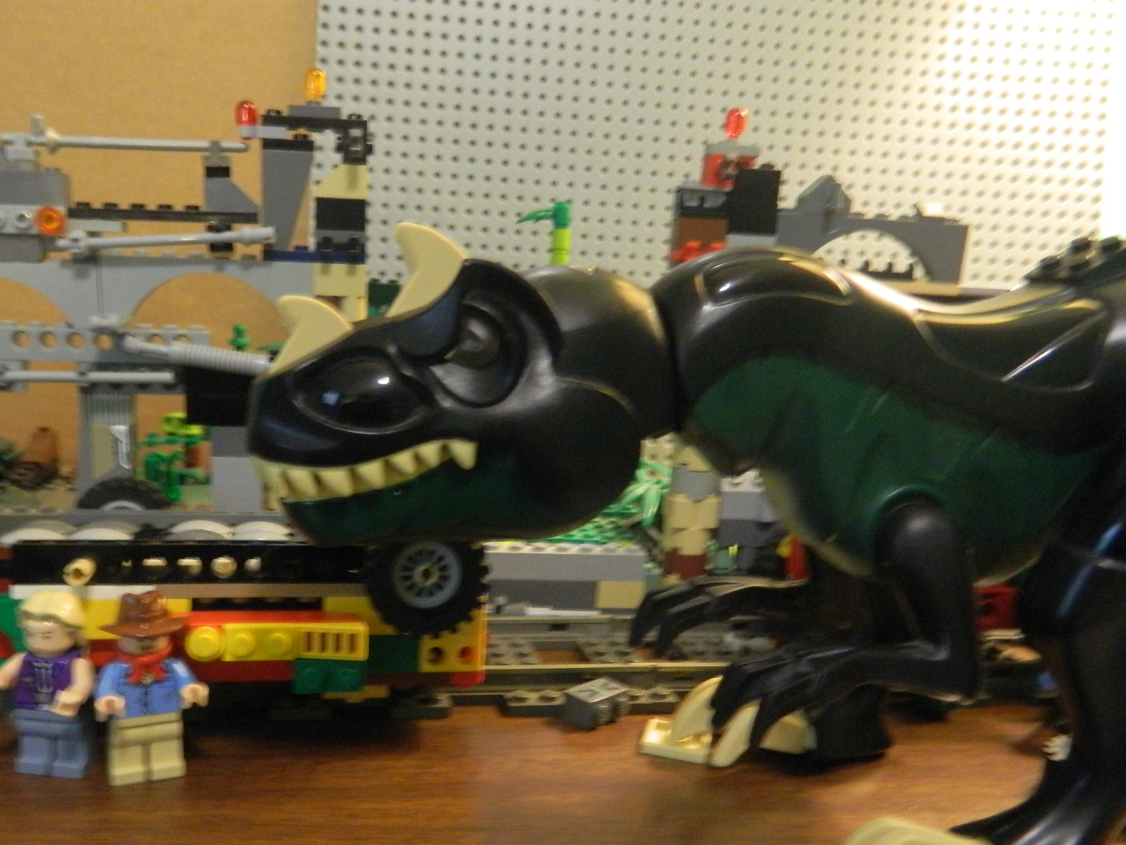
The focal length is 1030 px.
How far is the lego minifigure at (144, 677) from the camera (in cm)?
22.8
